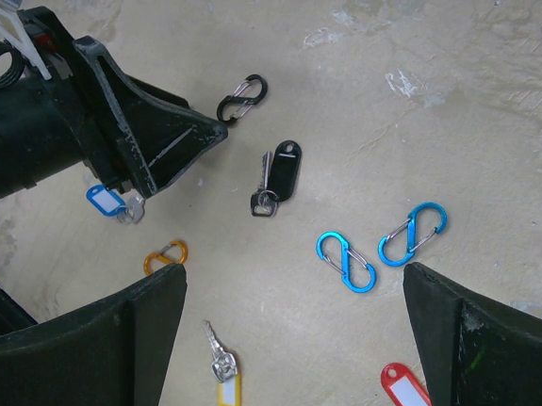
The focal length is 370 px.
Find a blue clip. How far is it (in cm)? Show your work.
Location: (345, 250)
Edge pixels: (320, 237), (371, 288)
Span in pixels = sqrt((371 - 320)**2 + (288 - 237)**2) = 72 px
Physical span ~ 5.1 cm
Distance = focal length * physical span / span in pixels = 370 * 5.1 / 72 = 26.2 cm
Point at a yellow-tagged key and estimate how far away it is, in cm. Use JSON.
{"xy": [230, 388], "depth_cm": 30.4}
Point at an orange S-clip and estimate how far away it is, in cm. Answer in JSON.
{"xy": [159, 254], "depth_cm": 34.0}
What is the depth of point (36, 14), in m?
0.221
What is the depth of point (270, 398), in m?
0.290
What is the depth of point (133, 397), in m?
0.102
